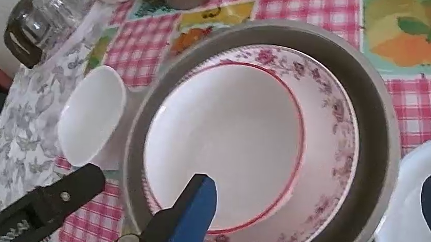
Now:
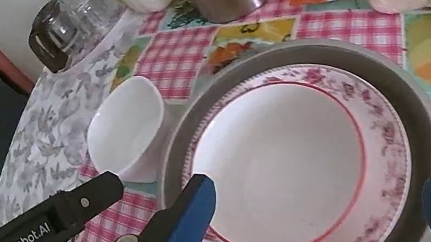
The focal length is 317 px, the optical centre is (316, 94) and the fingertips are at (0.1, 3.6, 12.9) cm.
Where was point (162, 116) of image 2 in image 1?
[124, 104]
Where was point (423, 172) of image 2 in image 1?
[374, 152]
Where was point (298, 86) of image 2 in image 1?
[245, 67]
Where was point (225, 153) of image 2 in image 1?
[178, 136]
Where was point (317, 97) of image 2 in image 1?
[262, 77]
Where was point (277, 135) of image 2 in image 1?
[227, 116]
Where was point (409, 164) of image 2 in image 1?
[357, 141]
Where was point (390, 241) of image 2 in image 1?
[339, 221]
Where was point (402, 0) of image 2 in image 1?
out of view
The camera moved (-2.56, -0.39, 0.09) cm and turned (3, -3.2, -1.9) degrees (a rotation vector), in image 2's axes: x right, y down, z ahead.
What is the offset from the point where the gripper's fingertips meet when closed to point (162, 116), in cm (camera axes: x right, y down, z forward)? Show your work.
Match in image 1: (124, 104)
Lens distortion: too large to triangulate
Estimated depth ~ 27.7 cm
Right of the camera ~ -14.7 cm
Down from the camera ~ 2.1 cm
From the fingertips = (right, down, depth) - fingertips = (-14.7, 2.1, 27.7) - (0.1, 3.6, 12.9) = (-14.8, -1.5, 14.8) cm
Would the fingertips close on that exact spot? no
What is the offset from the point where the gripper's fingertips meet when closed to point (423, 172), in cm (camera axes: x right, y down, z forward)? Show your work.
Match in image 1: (374, 152)
Lens distortion: too large to triangulate
Estimated depth ~ 20.4 cm
Right of the camera ~ 7.4 cm
Down from the camera ~ 5.4 cm
From the fingertips = (right, down, depth) - fingertips = (7.4, 5.4, 20.4) - (0.1, 3.6, 12.9) = (7.3, 1.8, 7.5) cm
Would the fingertips close on that exact spot? no
